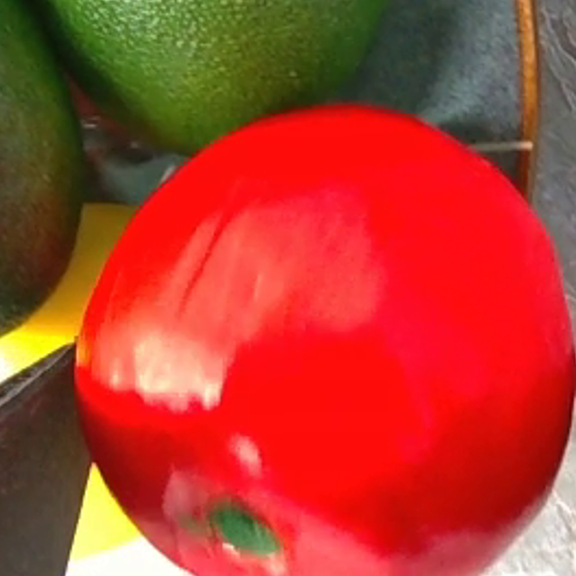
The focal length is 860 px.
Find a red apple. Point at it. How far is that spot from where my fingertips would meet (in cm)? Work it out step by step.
Where the fingertips would meet: at (338, 374), depth: about 14.9 cm
Red apple: at (334, 363), depth: about 10.6 cm
Forward = object depth - fingertip depth = 10.6 - 14.9 = -4.3 cm
Right of the fingertips: about 0.0 cm
Down from the fingertips: about -0.7 cm
Straight-line distance = sqrt(forward^2 + right^2 + down^2) = sqrt((-4.3)^2 + 0.0^2 + (-0.7)^2) = 4.4 cm
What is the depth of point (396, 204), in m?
0.12
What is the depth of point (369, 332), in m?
0.11
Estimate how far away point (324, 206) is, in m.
0.11
